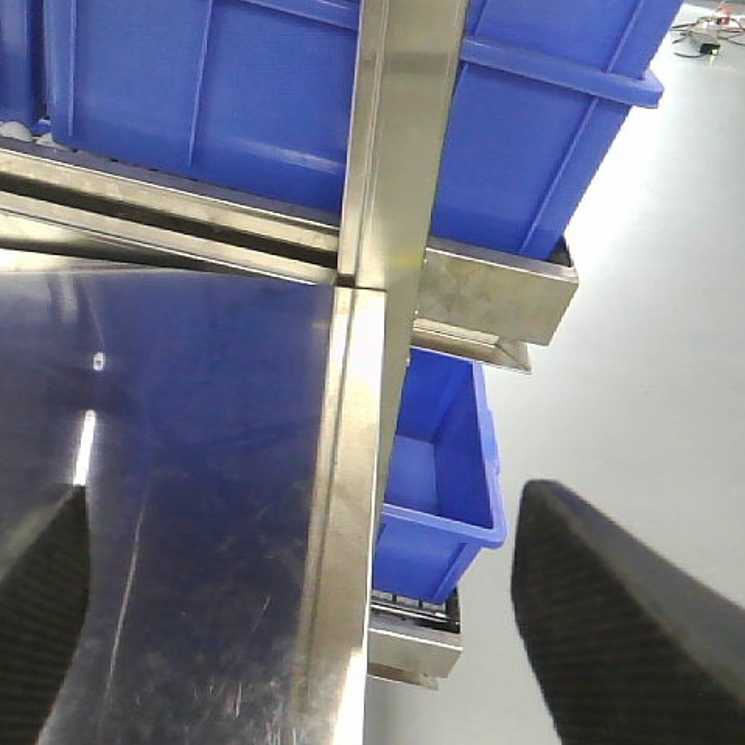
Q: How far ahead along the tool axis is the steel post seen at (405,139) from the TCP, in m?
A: 0.432 metres
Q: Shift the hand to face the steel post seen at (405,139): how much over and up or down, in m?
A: right: 0.073 metres and up: 0.015 metres
